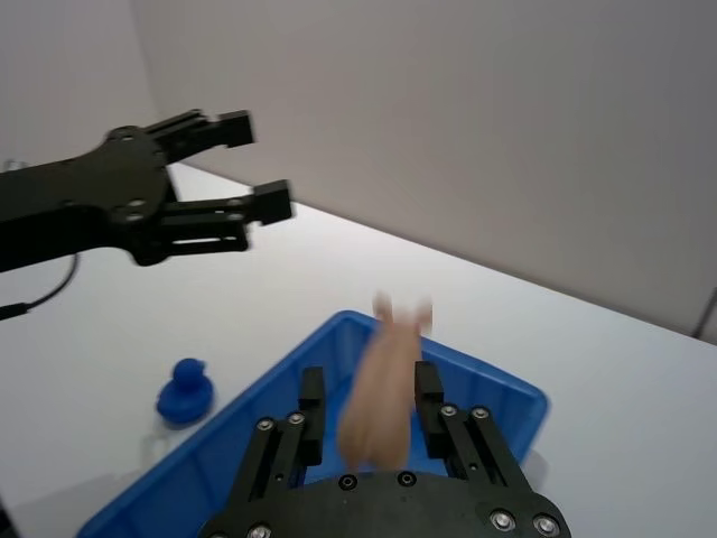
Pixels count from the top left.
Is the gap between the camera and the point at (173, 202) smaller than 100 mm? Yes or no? no
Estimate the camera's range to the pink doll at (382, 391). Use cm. approx. 16.4 cm
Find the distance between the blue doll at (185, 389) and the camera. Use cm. approx. 37.1 cm
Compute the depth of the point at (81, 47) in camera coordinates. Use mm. approx. 752 mm
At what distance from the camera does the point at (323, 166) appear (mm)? approx. 670 mm
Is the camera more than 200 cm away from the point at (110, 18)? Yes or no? no
